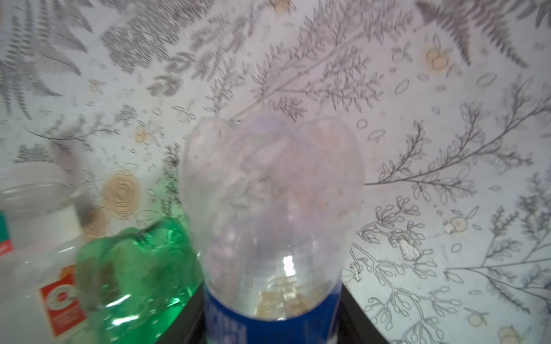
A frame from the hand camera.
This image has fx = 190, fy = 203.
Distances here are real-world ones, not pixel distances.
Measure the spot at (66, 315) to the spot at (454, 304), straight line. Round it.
24 cm
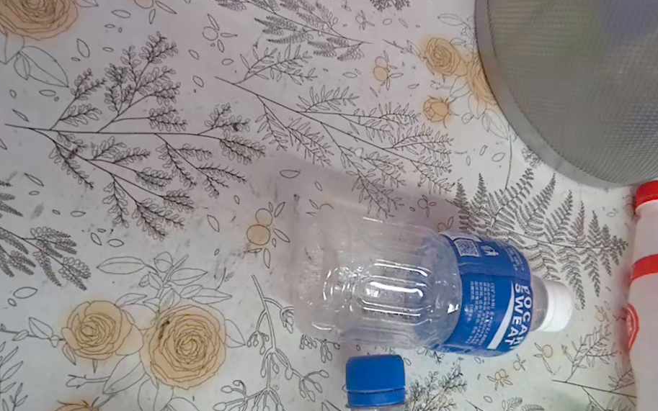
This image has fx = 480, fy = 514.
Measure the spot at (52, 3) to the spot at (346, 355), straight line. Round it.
24 cm
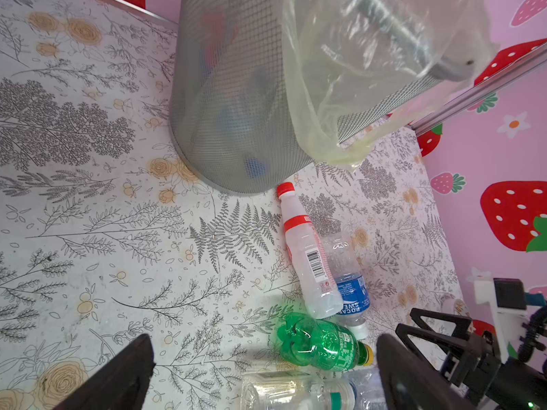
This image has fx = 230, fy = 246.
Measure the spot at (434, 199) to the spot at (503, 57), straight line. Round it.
38 cm
